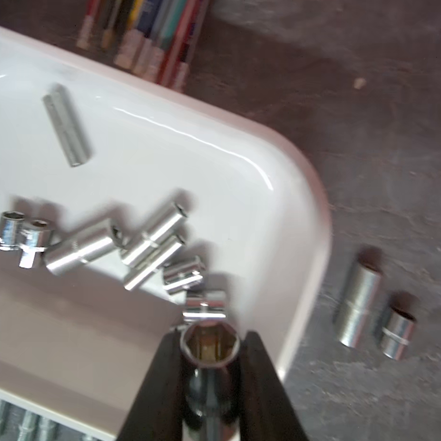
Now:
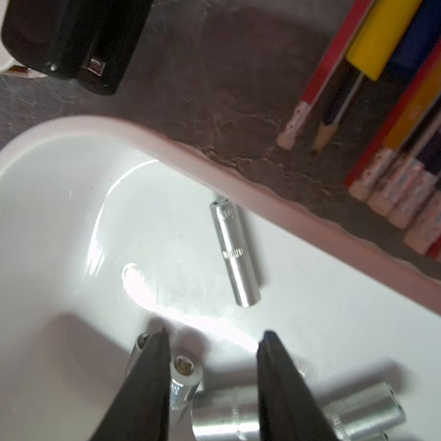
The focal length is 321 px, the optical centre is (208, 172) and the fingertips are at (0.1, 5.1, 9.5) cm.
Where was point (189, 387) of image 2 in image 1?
[41, 235]
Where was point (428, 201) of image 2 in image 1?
[149, 55]
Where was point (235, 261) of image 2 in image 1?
[63, 133]
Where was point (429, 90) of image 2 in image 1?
out of view
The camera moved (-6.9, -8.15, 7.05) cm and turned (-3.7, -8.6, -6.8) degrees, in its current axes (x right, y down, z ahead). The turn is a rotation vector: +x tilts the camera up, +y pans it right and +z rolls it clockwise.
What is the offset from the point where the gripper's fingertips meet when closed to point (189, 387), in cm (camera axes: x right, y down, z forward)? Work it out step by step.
In image 1: (41, 235)
Lens distortion: small
Corrected for the turn = (41, 235) rotated by (3.7, 8.6, 6.8) degrees = (95, 194)
Disparity in y = 194 − 387 = -193 px
Pixels from centre = 194 − 172 = 22 px
Depth = (focal length × move down − pixels from centre × move ahead) ÷ disparity = (321 × (-8.15) − 22 × 7.05) ÷ (-193) = (-2616.15 − 155.1) ÷ (-193) = -2771.25 ÷ (-193) = 14.4 cm
Right of the camera ≈ -0.9 cm
Down from the camera ≈ 9.0 cm
Offset = (right, down, depth) − fingertips = (-0.9, 9.0, 14.4) − (0.1, 5.1, 9.5) = (-1.0, 3.9, 4.9) cm
Between the fingers? no
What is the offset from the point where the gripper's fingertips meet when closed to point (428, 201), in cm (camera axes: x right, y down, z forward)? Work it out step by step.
In image 1: (149, 55)
Lens distortion: small
Corrected for the turn = (149, 55) rotated by (3.7, 8.6, 6.8) degrees = (212, 29)
Disparity in x = 212 − 428 = -216 px
Pixels from centre = 212 − 208 = 4 px
Depth = (focal length × move right − pixels from centre × move ahead) ÷ disparity = (321 × (-6.9) − 4 × 7.05) ÷ (-216) = (-2214.9 − 28.2) ÷ (-216) = -2243.1 ÷ (-216) = 10.4 cm
Right of the camera = (x − centre x) × depth ÷ focal length = (428 − 208) × 10.4 ÷ 321 = 7.1 cm
Down from the camera = (y − centre y) × depth ÷ focal length = (201 − 172) × 10.4 ÷ 321 = 0.9 cm
Offset = (right, down, depth) − fingertips = (7.1, 0.9, 10.4) − (0.1, 5.1, 9.5) = (7.0, -4.2, 0.9) cm
Between the fingers? no
